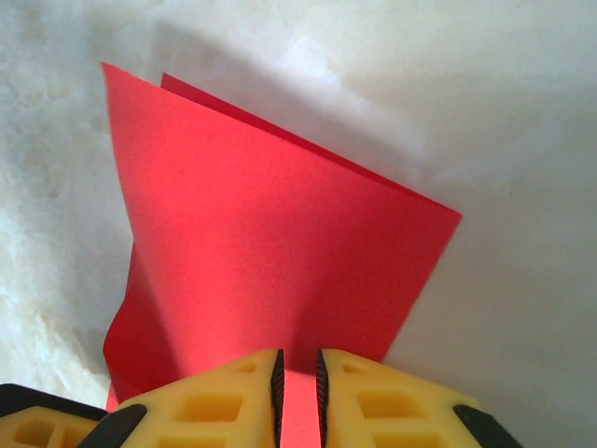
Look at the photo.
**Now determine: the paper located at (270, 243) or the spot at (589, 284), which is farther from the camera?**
I think the paper located at (270, 243).

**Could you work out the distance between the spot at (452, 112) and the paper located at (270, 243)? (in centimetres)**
5 cm

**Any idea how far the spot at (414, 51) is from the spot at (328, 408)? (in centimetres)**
roughly 7 cm

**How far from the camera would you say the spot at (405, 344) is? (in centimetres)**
The spot at (405, 344) sits about 9 cm away.

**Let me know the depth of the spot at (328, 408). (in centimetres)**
It's roughly 7 cm from the lens.

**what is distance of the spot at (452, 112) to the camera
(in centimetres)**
7 cm.

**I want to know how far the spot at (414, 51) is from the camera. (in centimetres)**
About 7 cm.

